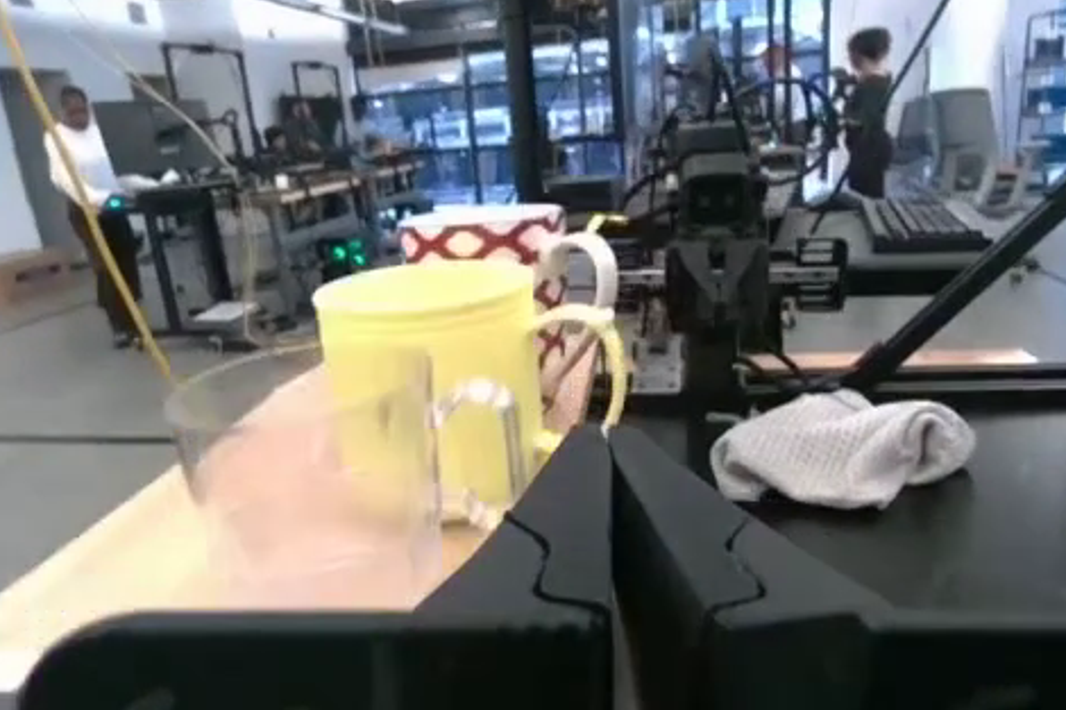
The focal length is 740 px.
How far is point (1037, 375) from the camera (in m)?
0.728
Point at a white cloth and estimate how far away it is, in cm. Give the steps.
Pixel: (833, 450)
Edge pixels: (713, 449), (974, 449)
Apparent size = 974 - 713 = 261 px
Physical size: about 20.4 cm
Distance from the camera = focal length * physical size / apparent size = 740 * 20.4 / 261 = 57.8 cm
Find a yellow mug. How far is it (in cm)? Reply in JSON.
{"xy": [454, 307], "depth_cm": 25.2}
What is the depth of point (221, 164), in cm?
424.5
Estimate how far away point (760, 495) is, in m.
0.562
